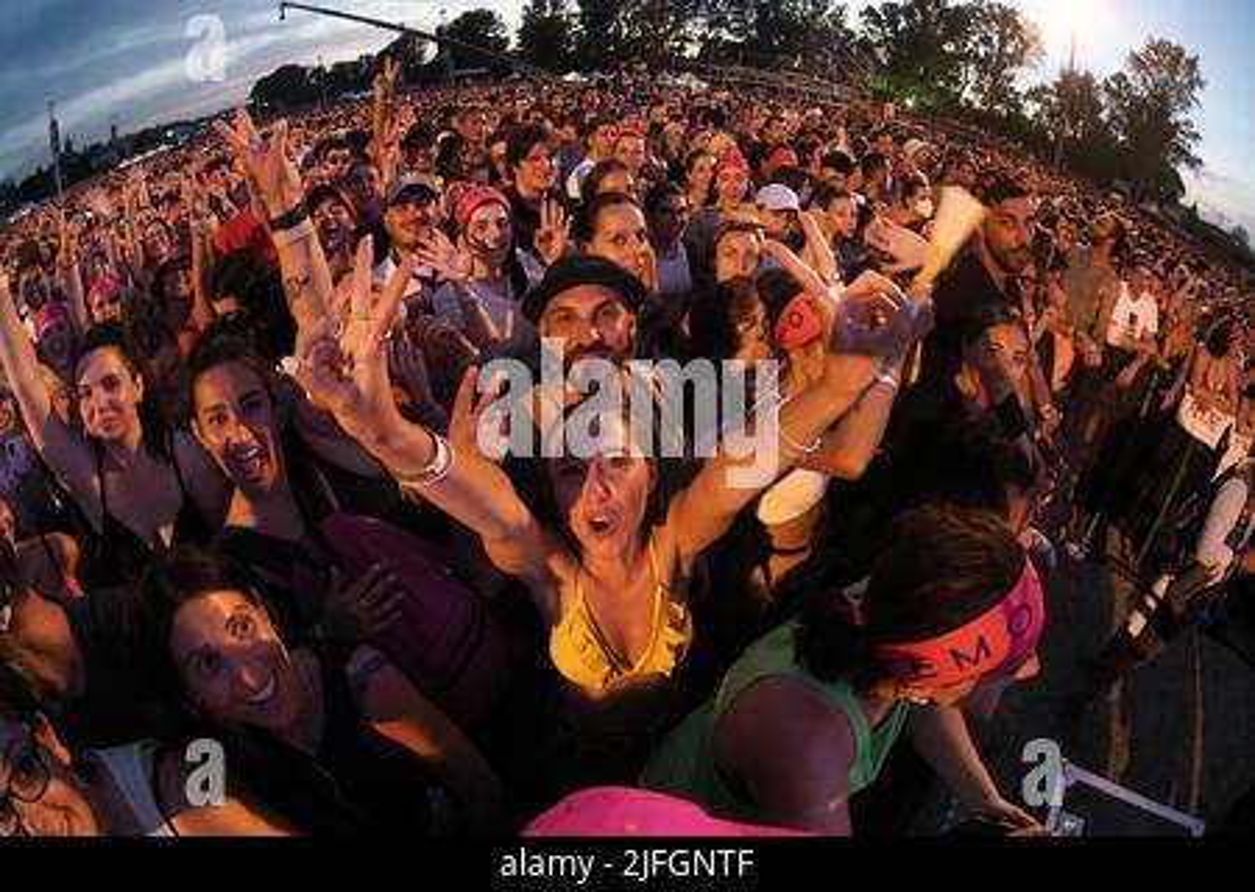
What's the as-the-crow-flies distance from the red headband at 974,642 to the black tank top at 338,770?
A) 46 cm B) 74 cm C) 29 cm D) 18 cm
B) 74 cm
